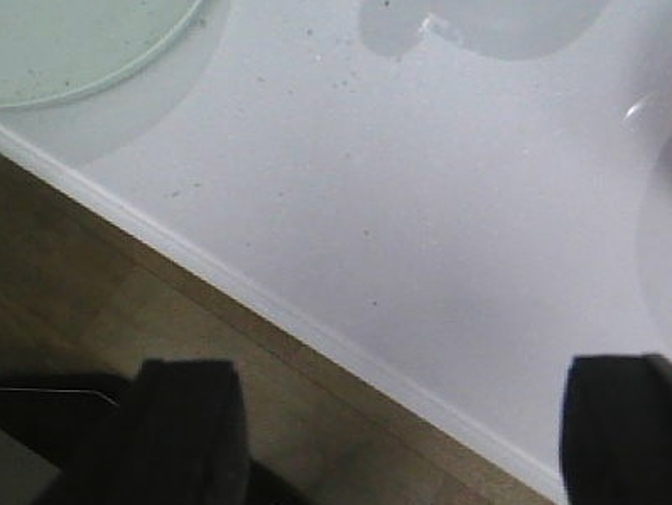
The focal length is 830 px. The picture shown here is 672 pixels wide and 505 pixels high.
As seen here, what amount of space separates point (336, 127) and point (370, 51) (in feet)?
0.127

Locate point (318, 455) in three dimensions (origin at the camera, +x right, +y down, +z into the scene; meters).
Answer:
(-0.022, 0.267, 1.127)

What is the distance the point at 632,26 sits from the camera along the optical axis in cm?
35.9

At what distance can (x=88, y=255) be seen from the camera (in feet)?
3.970

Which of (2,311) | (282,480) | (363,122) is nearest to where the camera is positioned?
(363,122)

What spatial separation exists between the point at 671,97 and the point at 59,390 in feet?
2.876

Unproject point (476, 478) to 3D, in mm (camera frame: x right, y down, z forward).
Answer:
(185, 295, 1106)

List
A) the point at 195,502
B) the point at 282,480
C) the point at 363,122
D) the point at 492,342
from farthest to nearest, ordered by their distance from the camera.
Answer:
the point at 282,480 > the point at 363,122 > the point at 492,342 > the point at 195,502

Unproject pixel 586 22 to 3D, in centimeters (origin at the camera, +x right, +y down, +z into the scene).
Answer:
(11.2, -10.2, 36.0)

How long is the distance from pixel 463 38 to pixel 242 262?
0.138 meters

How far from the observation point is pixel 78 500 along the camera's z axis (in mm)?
84

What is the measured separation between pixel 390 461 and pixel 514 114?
836 mm

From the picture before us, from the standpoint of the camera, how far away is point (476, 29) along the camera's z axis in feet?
1.186

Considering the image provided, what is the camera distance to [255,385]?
1.152 m

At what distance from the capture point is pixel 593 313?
329 mm

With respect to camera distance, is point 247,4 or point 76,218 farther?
point 76,218

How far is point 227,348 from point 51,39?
2.737 ft

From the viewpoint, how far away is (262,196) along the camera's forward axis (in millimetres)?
346

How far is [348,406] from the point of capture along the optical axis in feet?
3.729

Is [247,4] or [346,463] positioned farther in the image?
[346,463]

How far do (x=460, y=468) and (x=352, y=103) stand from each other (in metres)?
0.845

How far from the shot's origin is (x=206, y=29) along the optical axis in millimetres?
365
